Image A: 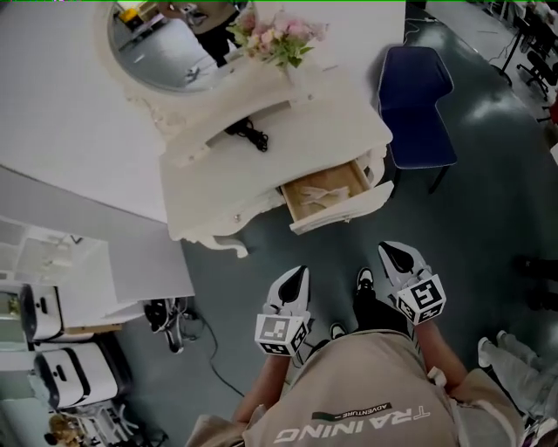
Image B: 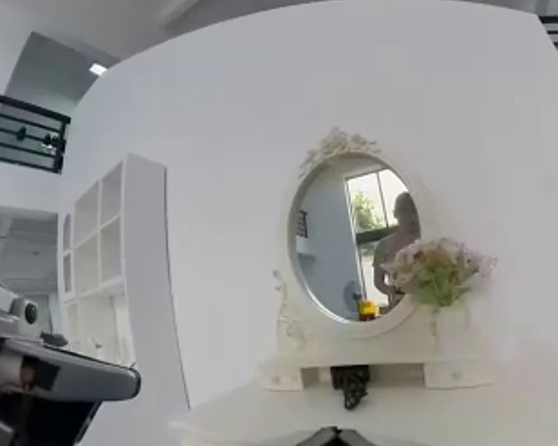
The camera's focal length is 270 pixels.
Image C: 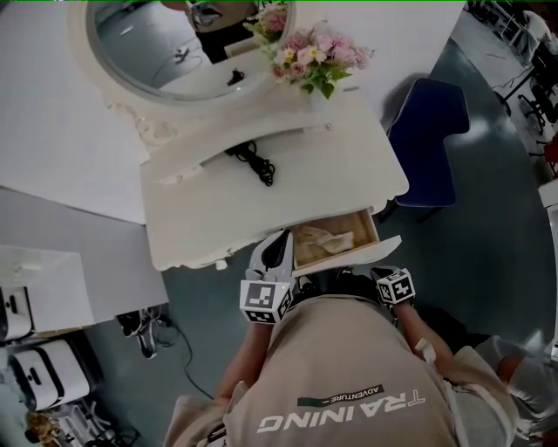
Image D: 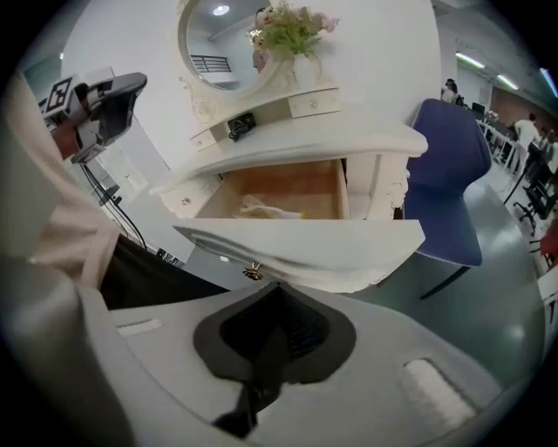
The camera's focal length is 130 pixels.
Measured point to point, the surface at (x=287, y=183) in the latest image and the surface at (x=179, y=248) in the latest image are 123.4 cm apart.
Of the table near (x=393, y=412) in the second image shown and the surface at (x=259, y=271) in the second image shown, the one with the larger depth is the surface at (x=259, y=271) in the second image shown.
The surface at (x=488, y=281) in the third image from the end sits 61.8 cm from the camera.
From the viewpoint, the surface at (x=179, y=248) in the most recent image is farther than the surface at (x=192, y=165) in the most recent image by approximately 66.9 cm.
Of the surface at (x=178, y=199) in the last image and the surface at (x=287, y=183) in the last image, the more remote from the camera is the surface at (x=178, y=199) in the last image.
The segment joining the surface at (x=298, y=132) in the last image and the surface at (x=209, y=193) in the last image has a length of 32.8 cm.
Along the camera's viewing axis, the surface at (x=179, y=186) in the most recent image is 38.7 cm out.
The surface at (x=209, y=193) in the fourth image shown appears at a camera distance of 40.1 cm.
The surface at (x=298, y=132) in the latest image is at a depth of 26.9 cm.
